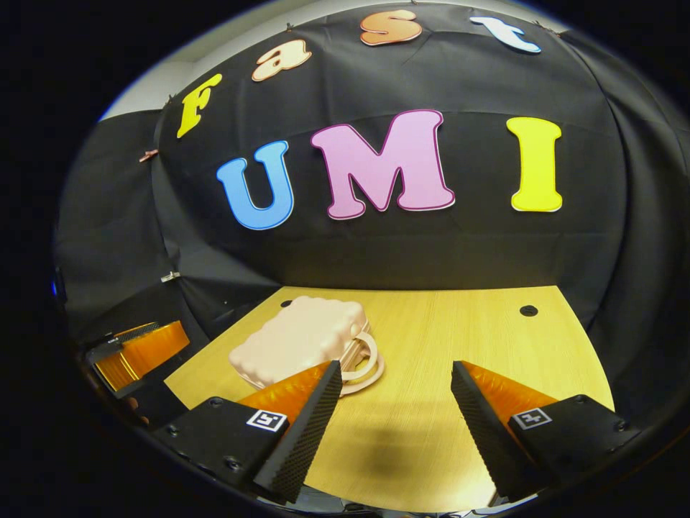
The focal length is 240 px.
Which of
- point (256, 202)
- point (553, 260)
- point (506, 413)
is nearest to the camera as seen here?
point (506, 413)

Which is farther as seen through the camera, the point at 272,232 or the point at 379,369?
the point at 272,232

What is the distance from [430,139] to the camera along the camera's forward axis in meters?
0.483

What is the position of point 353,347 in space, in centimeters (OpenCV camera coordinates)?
(1.3, 20.9, 45.0)

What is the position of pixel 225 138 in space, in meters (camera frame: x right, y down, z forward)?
(-0.464, -0.488, 0.652)

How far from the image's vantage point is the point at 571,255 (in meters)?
0.456

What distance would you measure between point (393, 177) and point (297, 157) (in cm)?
30.0

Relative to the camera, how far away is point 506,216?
0.505 m

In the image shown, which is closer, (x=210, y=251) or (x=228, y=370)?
(x=228, y=370)

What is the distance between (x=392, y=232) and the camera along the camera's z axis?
657mm

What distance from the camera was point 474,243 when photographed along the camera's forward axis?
582 millimetres

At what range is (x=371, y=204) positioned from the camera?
0.631 m

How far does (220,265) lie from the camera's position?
3.080 ft

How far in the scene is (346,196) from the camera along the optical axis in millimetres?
642

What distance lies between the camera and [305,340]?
408 millimetres

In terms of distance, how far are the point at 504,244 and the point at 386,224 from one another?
35.7cm

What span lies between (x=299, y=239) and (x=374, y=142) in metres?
0.433

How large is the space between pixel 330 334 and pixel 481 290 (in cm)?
53.6

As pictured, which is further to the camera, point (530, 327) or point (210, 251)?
point (210, 251)

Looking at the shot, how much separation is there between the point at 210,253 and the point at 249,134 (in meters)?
0.595

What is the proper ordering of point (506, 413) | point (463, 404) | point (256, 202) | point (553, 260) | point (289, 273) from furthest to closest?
point (289, 273) → point (256, 202) → point (553, 260) → point (463, 404) → point (506, 413)

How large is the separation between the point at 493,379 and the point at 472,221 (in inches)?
22.17

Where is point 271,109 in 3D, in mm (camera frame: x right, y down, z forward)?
(-268, -536, 570)
